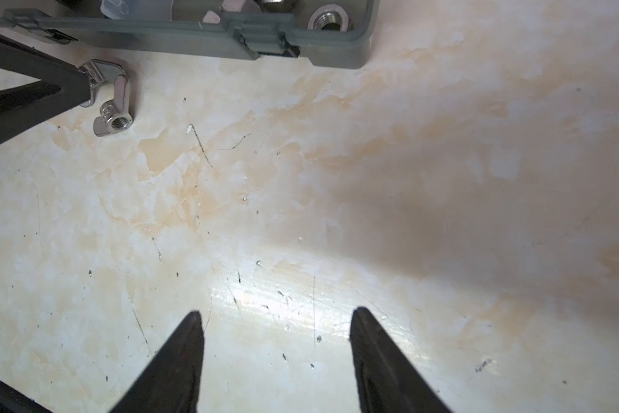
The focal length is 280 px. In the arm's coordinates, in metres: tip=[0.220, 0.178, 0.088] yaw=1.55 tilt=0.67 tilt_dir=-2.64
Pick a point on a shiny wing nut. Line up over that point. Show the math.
Shiny wing nut: at (238, 2)
Spot straight below the gripper: (330, 274)
Error right in the image: about -0.046 m
Error up in the image: about 0.149 m
Image right, in the arm's axes = (cos(yaw), sin(yaw)) = (cos(1.55), sin(1.55)) = (0.021, 1.000)
Image up, in the arm's axes = (-sin(yaw), cos(yaw)) = (-1.000, 0.021)
Move = error right * image right + error up * image up = -0.046 * (0.021, 1.000) + 0.149 * (-1.000, 0.021) = (-0.150, -0.043) m
Goal = tip + move = (0.220, 0.178) + (-0.150, -0.043) = (0.070, 0.135) m
Distance to move = sqrt((-0.150)^2 + (-0.043)^2) = 0.156 m
Lined up to begin with (within 0.02 m)? 0.156 >= 0.02, so no
